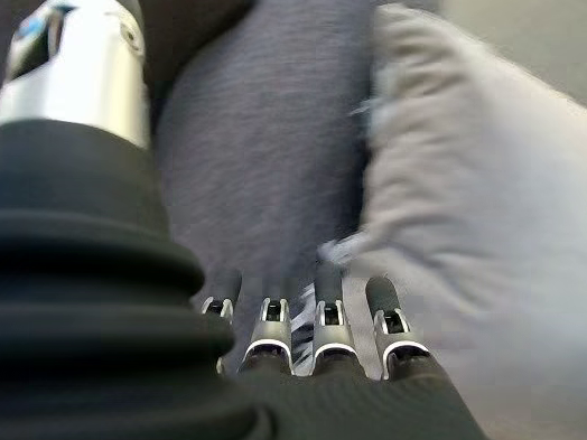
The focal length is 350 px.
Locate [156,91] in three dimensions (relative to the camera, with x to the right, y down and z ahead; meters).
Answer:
(-0.305, -0.285, 0.759)

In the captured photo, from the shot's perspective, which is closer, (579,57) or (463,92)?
(463,92)

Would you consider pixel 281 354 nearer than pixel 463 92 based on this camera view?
Yes

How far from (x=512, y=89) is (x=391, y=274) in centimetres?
18.6

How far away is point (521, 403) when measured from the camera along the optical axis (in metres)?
0.327

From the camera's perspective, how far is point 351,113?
35.6 cm

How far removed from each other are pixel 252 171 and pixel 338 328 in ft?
0.924

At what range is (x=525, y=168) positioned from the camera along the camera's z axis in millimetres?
286

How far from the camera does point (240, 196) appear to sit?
1.288 ft

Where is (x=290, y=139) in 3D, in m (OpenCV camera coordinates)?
(-0.005, -0.086, 0.363)

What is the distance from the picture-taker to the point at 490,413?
0.328 m

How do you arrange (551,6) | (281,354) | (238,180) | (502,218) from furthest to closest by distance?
(551,6) → (238,180) → (502,218) → (281,354)

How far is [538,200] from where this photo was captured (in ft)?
0.946

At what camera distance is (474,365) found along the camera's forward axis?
0.974 feet

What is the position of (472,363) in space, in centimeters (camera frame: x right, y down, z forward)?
(14.4, 11.6, 29.6)

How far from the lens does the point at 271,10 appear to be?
440 millimetres

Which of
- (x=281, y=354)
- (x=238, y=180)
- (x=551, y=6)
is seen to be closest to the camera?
(x=281, y=354)

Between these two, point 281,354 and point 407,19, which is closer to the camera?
point 281,354

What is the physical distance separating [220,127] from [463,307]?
1.156 feet

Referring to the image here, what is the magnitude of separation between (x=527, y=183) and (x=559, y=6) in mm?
462

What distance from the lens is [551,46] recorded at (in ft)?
1.794

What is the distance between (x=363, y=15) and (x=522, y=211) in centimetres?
23.7

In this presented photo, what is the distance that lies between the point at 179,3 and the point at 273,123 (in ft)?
1.014
